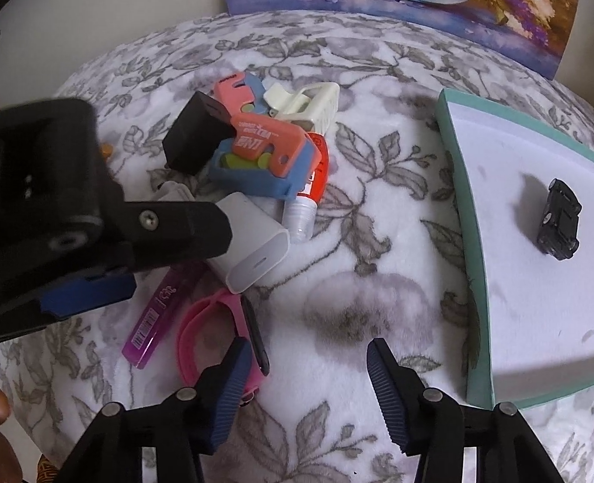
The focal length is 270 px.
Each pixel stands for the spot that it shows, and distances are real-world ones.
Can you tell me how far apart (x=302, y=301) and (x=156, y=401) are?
113 mm

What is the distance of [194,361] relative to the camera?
0.450ft

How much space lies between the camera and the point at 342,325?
0.458 feet

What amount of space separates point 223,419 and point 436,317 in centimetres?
12.4

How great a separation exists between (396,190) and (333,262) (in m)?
0.067

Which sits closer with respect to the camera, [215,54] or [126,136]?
[126,136]

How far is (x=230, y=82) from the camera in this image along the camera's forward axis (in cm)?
20.5

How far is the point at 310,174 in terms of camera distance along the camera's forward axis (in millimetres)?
149

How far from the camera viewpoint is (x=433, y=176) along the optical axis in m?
0.172

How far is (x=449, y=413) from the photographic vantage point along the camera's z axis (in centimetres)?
5.9

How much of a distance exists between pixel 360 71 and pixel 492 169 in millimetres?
155

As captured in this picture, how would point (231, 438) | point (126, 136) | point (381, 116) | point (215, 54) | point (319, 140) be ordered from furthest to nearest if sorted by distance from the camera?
point (215, 54)
point (126, 136)
point (381, 116)
point (319, 140)
point (231, 438)

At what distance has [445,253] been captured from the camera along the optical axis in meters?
0.150

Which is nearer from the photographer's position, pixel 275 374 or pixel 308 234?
pixel 275 374

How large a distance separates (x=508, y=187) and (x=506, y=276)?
0.077 m

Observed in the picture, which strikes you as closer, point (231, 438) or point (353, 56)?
point (231, 438)

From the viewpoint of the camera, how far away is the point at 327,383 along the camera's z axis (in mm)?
128

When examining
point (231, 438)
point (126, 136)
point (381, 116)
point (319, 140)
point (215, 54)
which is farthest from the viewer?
point (215, 54)

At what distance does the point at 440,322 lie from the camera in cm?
13.4

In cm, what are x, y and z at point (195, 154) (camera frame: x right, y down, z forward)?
(-7.1, -6.3, 17.5)

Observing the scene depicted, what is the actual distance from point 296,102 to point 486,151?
0.525 ft

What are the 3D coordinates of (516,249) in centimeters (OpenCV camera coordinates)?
(15.3, 0.1, 14.3)

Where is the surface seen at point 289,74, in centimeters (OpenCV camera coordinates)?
(-0.9, -16.7, 23.1)
